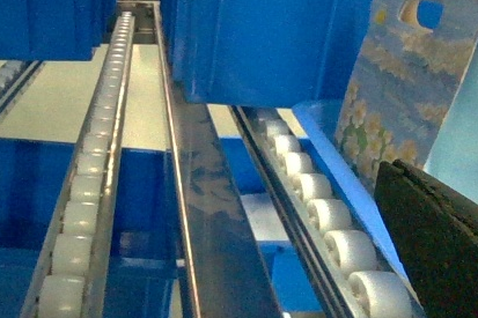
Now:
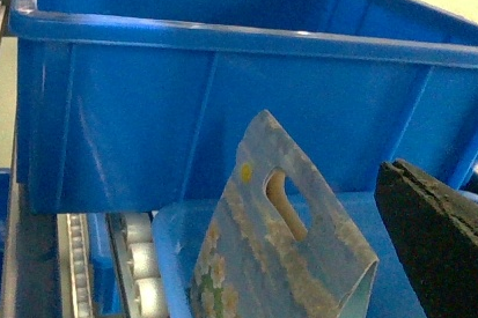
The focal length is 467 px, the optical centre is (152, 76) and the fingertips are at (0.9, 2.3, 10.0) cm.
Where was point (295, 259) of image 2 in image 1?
[432, 43]
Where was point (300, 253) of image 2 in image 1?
[436, 36]
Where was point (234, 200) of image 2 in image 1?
[371, 48]
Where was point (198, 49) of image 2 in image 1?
out of view
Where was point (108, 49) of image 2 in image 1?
out of view
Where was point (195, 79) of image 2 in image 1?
out of view
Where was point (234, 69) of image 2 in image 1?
out of view
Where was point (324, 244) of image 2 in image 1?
[457, 12]
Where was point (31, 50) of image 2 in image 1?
out of view
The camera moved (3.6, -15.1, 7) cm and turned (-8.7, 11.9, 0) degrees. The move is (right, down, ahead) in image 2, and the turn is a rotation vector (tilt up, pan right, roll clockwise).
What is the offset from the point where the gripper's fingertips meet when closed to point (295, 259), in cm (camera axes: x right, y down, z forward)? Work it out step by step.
Match in image 1: (432, 43)
Lens distortion: small
Corrected for the turn = (432, 43) rotated by (8.7, -11.9, 0) degrees = (317, -23)
Parallax in y = -23 - 259 = -282 px
Pixels from centre = -23 - 76 = -99 px
Depth = (focal length · move down - pixels from centre · move ahead) / parallax = (467 · (-15.1) - (-99) · 7) / (-282) = (-7051.7 - (-693)) / (-282) = -6358.7 / (-282) = 22.5 cm
Right of the camera ≈ 7.0 cm
Down from the camera ≈ 9.0 cm
Offset = (right, down, depth) - fingertips = (7.0, 9.0, 22.5) - (0.9, 2.3, 10.0) = (6.1, 6.7, 12.5) cm
Would closing now pinch that exact spot? no
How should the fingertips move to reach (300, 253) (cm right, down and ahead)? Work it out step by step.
Match in image 1: (436, 36)
Lens distortion: small
Corrected for the turn = (436, 36) rotated by (8.7, -11.9, 0) degrees = (321, -30)
Parallax in y = -30 - 253 = -283 px
Pixels from centre = -30 - 76 = -106 px
Depth = (focal length · move down - pixels from centre · move ahead) / parallax = (467 · (-15.1) - (-106) · 7) / (-283) = (-7051.7 - (-742)) / (-283) = -6309.7 / (-283) = 22.3 cm
Right of the camera ≈ 7.1 cm
Down from the camera ≈ 8.6 cm
Offset = (right, down, depth) - fingertips = (7.1, 8.6, 22.3) - (0.9, 2.3, 10.0) = (6.2, 6.3, 12.3) cm
Would closing now pinch that exact spot? no
